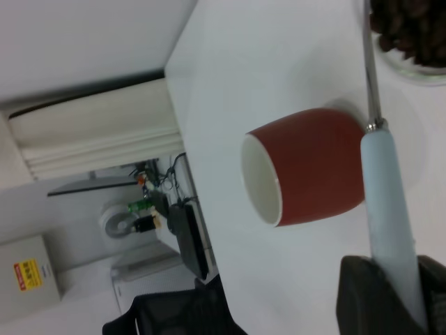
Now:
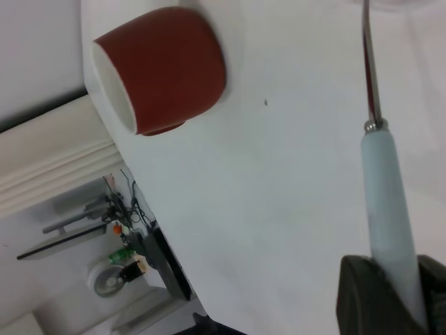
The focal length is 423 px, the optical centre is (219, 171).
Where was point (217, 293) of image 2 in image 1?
[250, 313]
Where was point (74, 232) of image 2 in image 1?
[105, 181]
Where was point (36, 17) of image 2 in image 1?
[148, 15]
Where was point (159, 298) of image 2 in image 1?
[162, 250]
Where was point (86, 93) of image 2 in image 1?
[162, 76]
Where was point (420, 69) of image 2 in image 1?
out of view
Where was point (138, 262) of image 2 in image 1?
[154, 217]
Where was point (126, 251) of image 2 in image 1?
[145, 204]
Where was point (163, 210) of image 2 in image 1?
[215, 217]
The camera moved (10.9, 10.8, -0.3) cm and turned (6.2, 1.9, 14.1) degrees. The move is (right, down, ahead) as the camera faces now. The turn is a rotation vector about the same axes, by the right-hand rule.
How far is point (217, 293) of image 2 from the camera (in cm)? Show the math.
Same point in image 1: (250, 313)
Lens distortion: small
Without the rotation = (250, 313) rotated by (-6.2, -1.9, -14.1) degrees = (278, 354)
Parallax in x = 278 − 217 = 61 px
Pixels from centre = 278 − 219 = 59 px
Depth = (focal length × move right − pixels from centre × move ahead) ÷ parallax = (423 × 10.9 − 59 × (-0.3)) ÷ 61 = (4610.7 − (-17.7)) ÷ 61 = 4628.4 ÷ 61 = 75.9 cm
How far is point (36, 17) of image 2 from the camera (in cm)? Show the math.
Same point in image 1: (148, 15)
Lens distortion: small
Without the rotation = (148, 15) rotated by (-6.2, -1.9, -14.1) degrees = (106, 87)
Parallax in x = 106 − 36 = 70 px
Pixels from centre = 106 − 219 = -113 px
Depth = (focal length × move right − pixels from centre × move ahead) ÷ parallax = (423 × 10.9 − (-113) × (-0.3)) ÷ 70 = (4610.7 − 33.9) ÷ 70 = 4576.8 ÷ 70 = 65.4 cm
